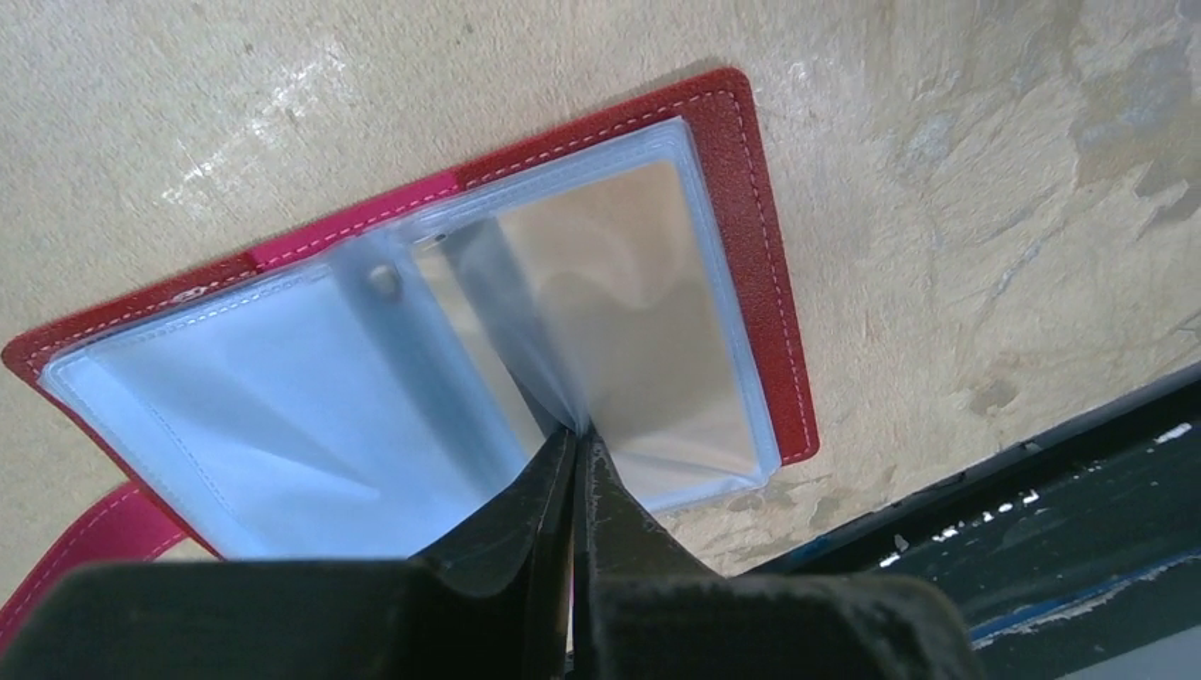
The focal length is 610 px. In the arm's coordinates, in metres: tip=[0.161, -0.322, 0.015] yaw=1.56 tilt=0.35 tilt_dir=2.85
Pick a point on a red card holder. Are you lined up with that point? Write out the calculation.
Red card holder: at (711, 102)
Spot straight below the gripper: (575, 427)
Error right in the image ~ 0.027 m
Error up in the image ~ 0.077 m
Image right, in the arm's axes = (cos(yaw), sin(yaw)) = (cos(1.56), sin(1.56)) = (0.011, 1.000)
Image up, in the arm's axes = (-sin(yaw), cos(yaw)) = (-1.000, 0.011)
Move = error right * image right + error up * image up = 0.027 * (0.011, 1.000) + 0.077 * (-1.000, 0.011) = (-0.077, 0.028) m
Target = tip + move = (0.161, -0.322) + (-0.077, 0.028) = (0.084, -0.294) m
Distance to move = sqrt((-0.077)**2 + 0.028**2) = 0.082 m
Lined up (within 0.02 m)? 0.082 >= 0.02, so no
